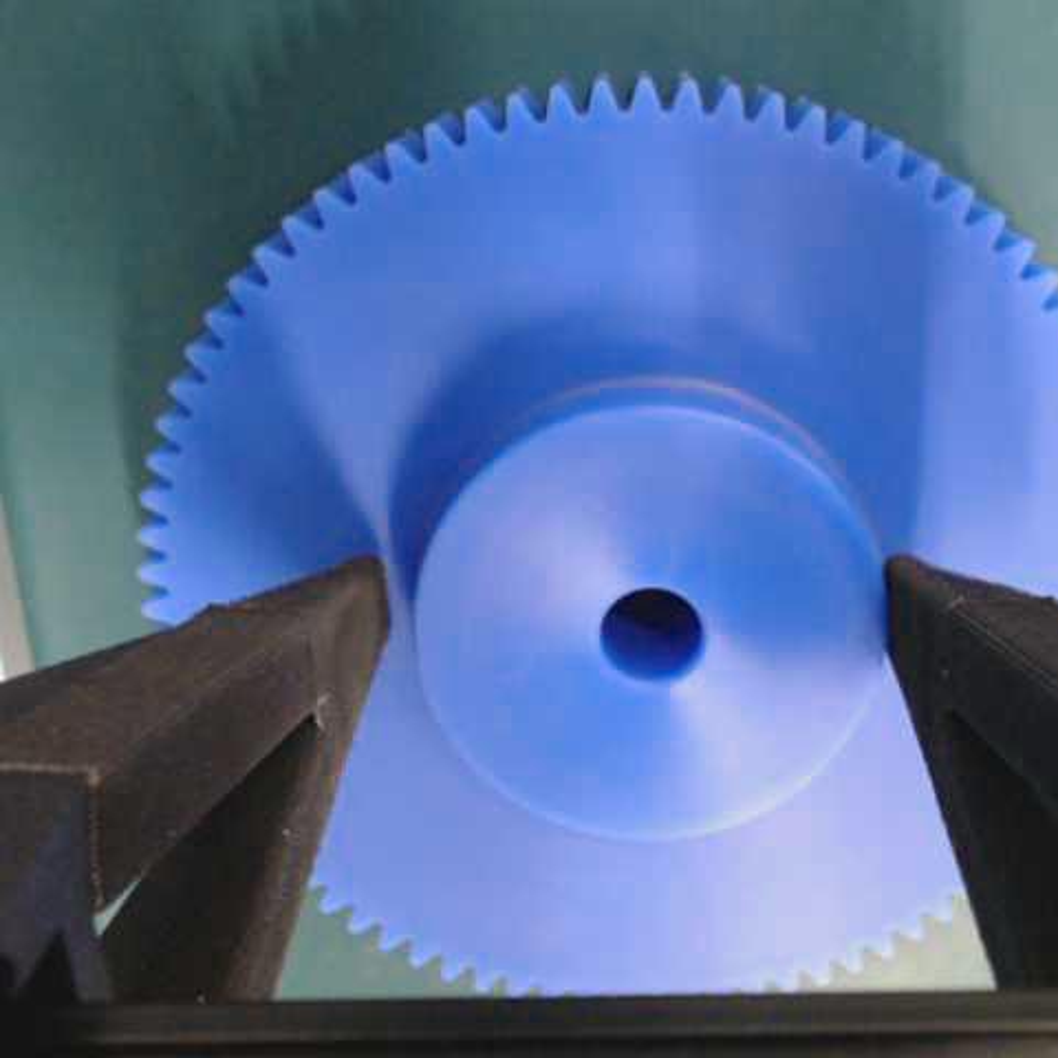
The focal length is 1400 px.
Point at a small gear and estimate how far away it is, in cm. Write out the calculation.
Location: (644, 543)
Opposite edges: (381, 924), (879, 136)
Apparent size = √((879 - 381)² + (924 - 136)²) = 932 px
Actual size ≈ 11.8 cm
Distance from the camera = focal length × actual size / apparent size = 1400 × 11.8 / 932 = 17.7 cm
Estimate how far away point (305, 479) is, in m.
0.167
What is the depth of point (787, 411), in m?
0.166
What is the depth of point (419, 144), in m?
0.159
